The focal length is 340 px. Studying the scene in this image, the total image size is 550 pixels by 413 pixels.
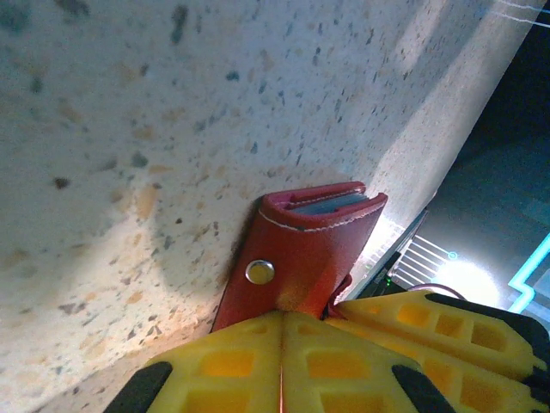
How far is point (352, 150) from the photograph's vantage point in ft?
0.376

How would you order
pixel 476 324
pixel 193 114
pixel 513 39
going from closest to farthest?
pixel 193 114
pixel 476 324
pixel 513 39

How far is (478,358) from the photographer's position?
0.103 meters

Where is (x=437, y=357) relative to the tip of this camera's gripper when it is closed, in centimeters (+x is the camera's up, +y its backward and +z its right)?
(-1.3, -1.0, 5.0)

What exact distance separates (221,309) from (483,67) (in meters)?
0.317

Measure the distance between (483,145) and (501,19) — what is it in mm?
457

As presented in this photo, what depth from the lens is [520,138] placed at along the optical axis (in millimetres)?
595

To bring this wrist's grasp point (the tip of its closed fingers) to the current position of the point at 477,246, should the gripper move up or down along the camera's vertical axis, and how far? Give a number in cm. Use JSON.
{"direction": "down", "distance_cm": 4.8}

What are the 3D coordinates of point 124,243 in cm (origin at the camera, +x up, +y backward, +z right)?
(-0.6, -5.0, -2.3)

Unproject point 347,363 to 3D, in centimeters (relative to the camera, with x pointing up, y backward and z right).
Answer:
(-3.3, -7.0, 1.5)

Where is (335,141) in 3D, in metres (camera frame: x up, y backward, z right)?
(0.019, -0.099, 0.018)

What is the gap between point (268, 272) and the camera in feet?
0.263

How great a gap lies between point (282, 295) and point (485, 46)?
0.829 feet

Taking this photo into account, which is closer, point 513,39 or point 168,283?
point 168,283

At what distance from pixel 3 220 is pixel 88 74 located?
0.018 m

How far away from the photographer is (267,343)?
0.071 metres

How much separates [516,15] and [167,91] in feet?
1.193

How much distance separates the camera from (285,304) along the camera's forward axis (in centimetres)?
9.0

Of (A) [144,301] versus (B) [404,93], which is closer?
(A) [144,301]

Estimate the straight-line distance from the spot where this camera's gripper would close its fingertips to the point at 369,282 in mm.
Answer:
368

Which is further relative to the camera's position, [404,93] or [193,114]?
[404,93]

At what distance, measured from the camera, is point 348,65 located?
8.1 centimetres

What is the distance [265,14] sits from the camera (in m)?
0.050

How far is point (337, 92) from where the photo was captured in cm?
8.3

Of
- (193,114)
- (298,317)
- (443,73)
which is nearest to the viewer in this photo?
(193,114)

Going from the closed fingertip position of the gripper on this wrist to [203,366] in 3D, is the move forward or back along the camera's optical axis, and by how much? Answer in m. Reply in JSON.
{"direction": "back", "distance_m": 0.026}

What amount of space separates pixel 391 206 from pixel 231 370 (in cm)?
20.9
